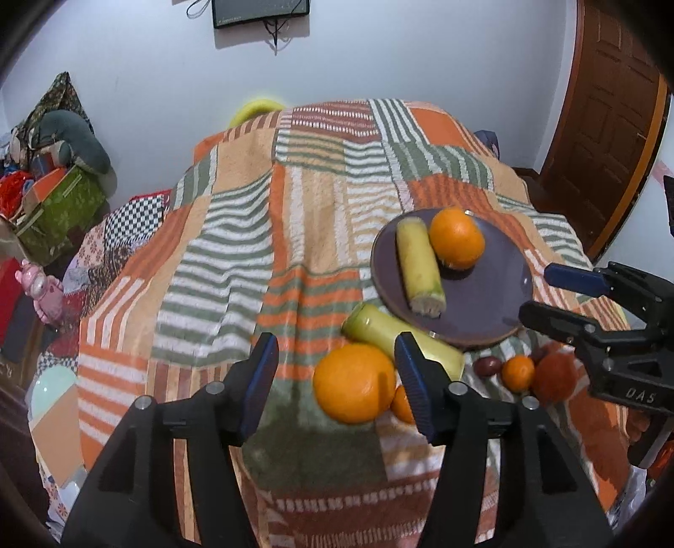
the plate at pixel <496, 312> depth value (centimeters) ... 23.0
measured depth of the point at <464, 196> (centimeters) ... 38.7
line length the point at <292, 182> to the plate at pixel <496, 312> (centimeters) ... 31.3
camera depth of the point at <307, 355> (centimeters) ... 22.1
measured depth of the point at <292, 182> (centimeters) ... 35.5
closest to lens, the point at <546, 175> or the point at <413, 136> ... point at <413, 136>
depth order the point at <397, 302> vs the point at <267, 472> - farther ... point at <397, 302>
